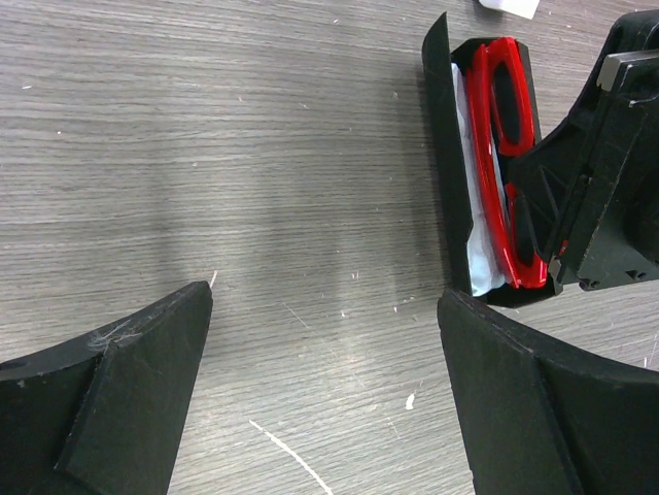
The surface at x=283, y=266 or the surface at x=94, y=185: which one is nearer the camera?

the surface at x=94, y=185

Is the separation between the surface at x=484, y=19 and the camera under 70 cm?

yes

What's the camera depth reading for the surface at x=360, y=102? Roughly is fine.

24 cm

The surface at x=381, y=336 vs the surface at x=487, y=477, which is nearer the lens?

the surface at x=487, y=477

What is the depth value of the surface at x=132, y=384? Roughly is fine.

9 cm

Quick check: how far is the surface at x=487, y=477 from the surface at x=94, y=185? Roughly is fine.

19 cm

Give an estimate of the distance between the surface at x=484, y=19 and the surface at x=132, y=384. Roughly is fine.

31 cm

